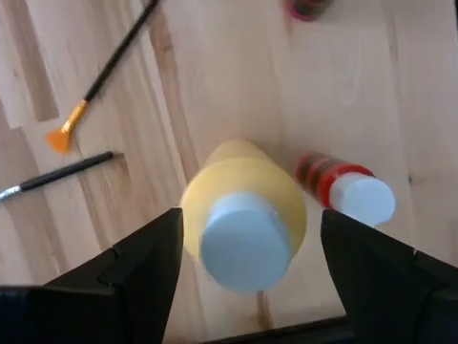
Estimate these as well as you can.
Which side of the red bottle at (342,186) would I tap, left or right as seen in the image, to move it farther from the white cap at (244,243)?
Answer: left
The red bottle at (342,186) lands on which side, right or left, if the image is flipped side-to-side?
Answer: left
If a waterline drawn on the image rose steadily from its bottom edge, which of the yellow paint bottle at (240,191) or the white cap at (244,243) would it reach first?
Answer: the white cap
